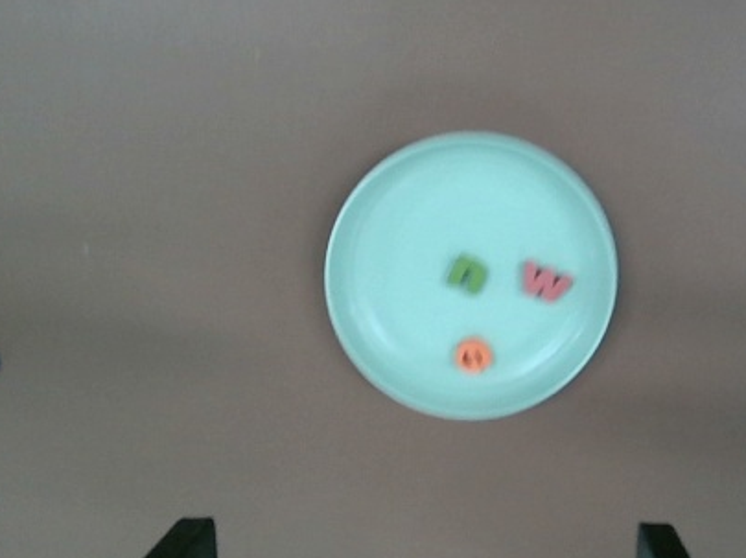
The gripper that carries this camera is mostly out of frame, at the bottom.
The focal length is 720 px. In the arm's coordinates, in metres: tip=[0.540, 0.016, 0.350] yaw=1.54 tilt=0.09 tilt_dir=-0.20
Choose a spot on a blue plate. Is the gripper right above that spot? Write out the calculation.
Blue plate: pixel (472, 262)
Going straight down, the gripper lands at: (467, 262)
Gap right in the picture: about 0.004 m
Gap up in the picture: about 0.000 m
Picture right, in the arm's axes = (cos(yaw), sin(yaw)) = (cos(1.54), sin(1.54)) = (0.031, 1.000)
Picture up, in the arm's axes = (-sin(yaw), cos(yaw)) = (-1.000, 0.031)
Move = gap right * picture right + gap up * picture up = 0.004 * (0.031, 1.000) + 0.000 * (-1.000, 0.031) = (0.000, 0.004) m
New position = tip + move = (0.540, 0.016) + (0.000, 0.004) = (0.540, 0.020) m
Length of the move = sqrt(0.000^2 + 0.004^2) = 0.004 m
Lined up (within 0.02 m)? 0.004 < 0.02, so yes
